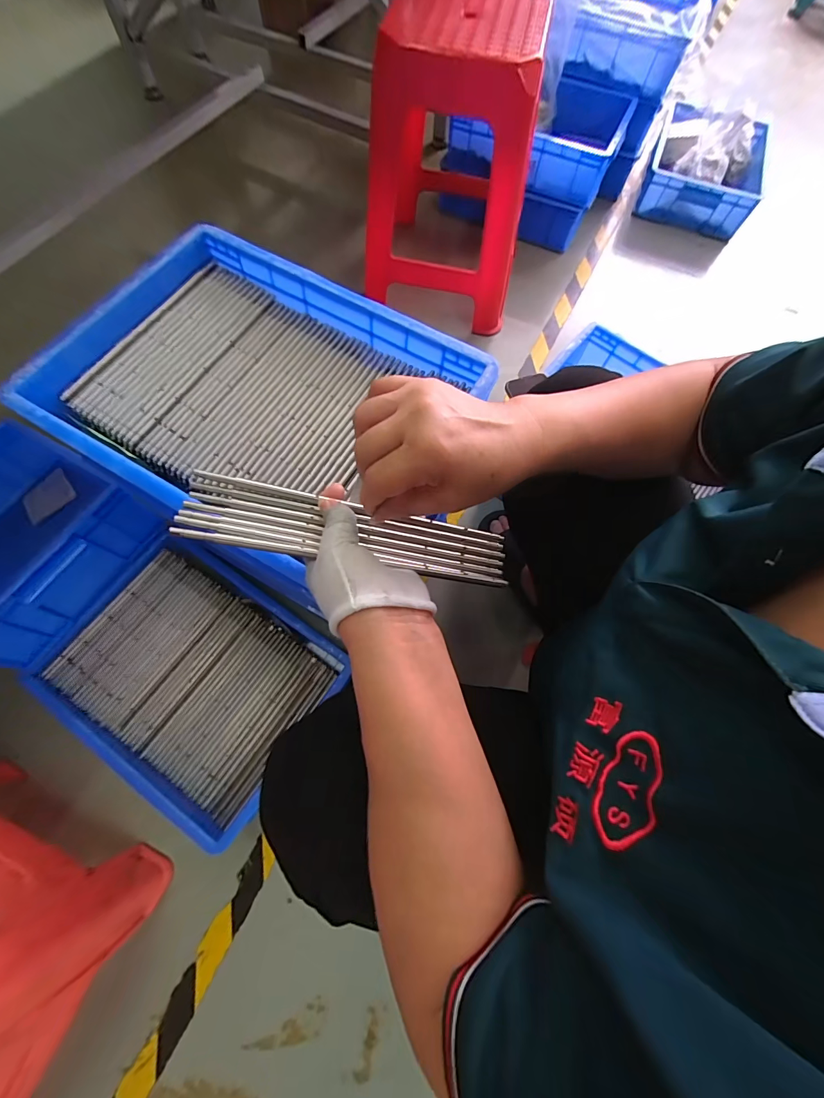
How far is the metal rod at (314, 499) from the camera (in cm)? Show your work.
Edge pixels: (191, 479), (506, 524)
Real size ≈ 25.9 cm
Size in the image = sqrt((506 - 191)^2 + (524 - 479)^2) = 318 px
Focal length ≈ 390 px
Depth = focal length * real size / size in the image = 390 * 25.9 / 318 = 31.8 cm
